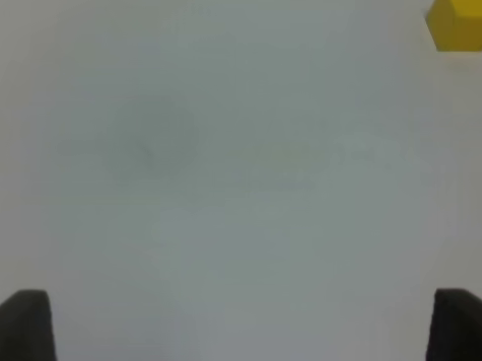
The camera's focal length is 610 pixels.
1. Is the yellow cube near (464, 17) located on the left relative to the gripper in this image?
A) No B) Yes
A
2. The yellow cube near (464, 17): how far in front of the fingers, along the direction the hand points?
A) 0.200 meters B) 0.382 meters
B
